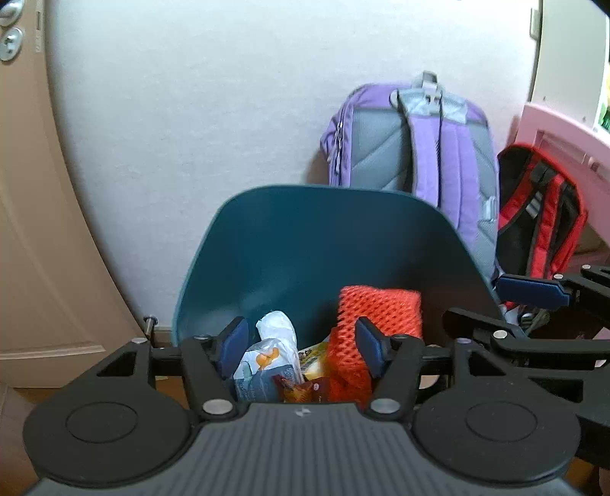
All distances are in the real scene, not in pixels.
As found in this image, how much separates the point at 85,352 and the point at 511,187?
112.9 cm

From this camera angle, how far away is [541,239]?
1.335ft

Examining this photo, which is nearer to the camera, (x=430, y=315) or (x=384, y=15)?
(x=430, y=315)

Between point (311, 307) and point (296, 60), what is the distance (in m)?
0.399

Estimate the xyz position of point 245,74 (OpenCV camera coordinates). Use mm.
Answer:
(-95, -304, 408)

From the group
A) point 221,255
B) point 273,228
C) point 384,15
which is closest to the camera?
point 221,255

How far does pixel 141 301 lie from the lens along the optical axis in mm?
729

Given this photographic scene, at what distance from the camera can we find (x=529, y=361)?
8.0 centimetres

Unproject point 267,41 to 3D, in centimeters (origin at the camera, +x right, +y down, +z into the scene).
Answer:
(-5.5, -35.1, 37.2)

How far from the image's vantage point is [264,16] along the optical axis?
341 millimetres

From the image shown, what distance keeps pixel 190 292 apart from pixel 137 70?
1.465 ft

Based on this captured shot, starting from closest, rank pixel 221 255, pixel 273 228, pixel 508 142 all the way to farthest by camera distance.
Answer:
pixel 221 255 < pixel 273 228 < pixel 508 142

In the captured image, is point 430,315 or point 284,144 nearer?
point 430,315

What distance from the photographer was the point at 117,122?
413 mm

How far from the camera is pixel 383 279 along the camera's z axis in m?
0.345

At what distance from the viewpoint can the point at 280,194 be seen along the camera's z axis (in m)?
0.288

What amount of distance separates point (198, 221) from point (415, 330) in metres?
0.500

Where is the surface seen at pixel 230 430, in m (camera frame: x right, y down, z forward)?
(-0.015, 0.037, 0.051)

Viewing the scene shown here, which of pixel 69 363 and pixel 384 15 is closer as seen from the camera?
pixel 384 15

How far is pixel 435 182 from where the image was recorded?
388mm

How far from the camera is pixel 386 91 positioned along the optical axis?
15.10 inches

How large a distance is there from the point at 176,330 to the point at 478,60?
668 mm

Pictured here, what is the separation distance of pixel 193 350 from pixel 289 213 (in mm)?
228
